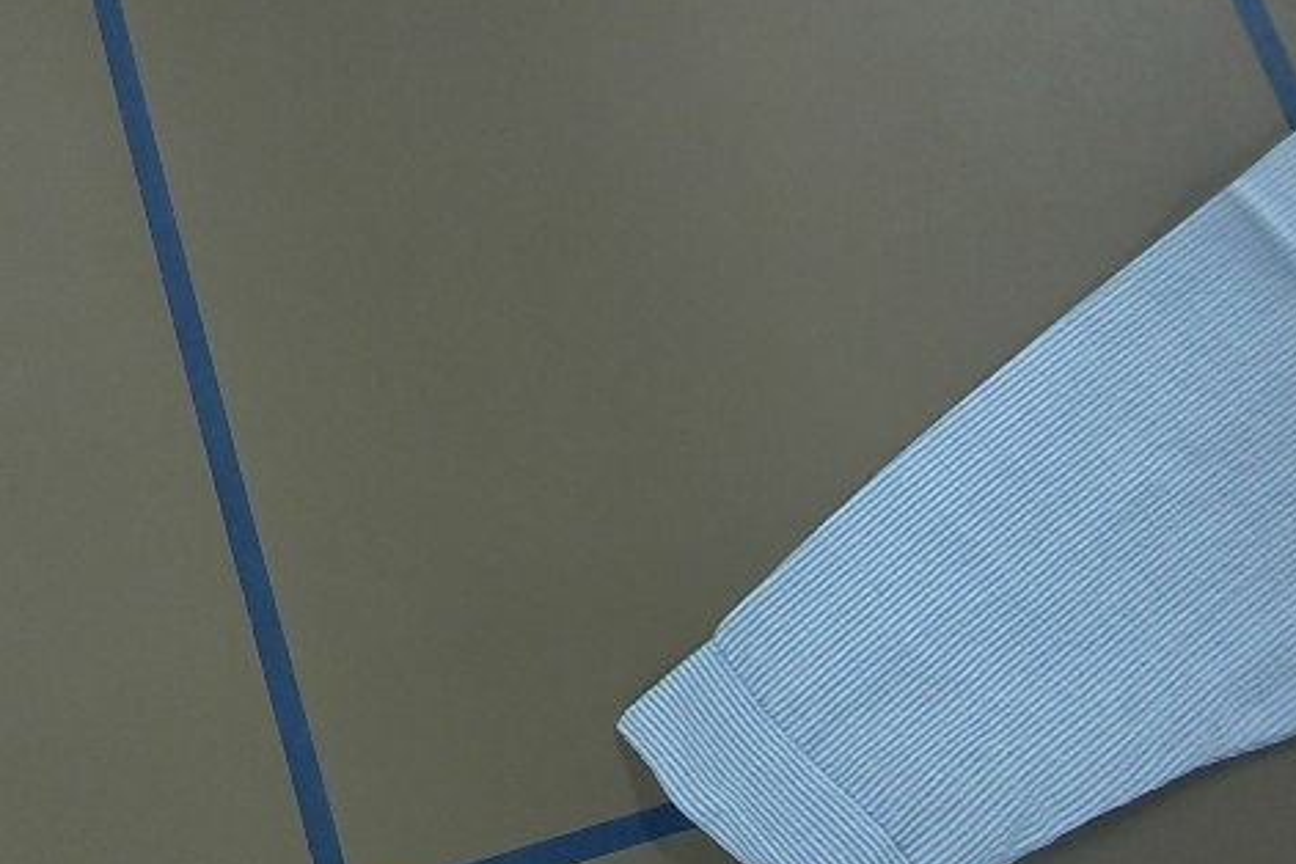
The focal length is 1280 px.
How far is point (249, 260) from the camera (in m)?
0.462
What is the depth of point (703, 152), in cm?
46.2
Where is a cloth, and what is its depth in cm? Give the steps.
Location: (1126, 573)
Endpoints: (996, 374), (1283, 736)
Size in the image = √((1283 − 996)² + (736 − 374)²) = 462 px
Real size ≈ 14.9 cm
Distance from the camera = focal length × real size / size in the image = 1280 × 14.9 / 462 = 41.3 cm
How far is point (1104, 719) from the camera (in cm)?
41.7
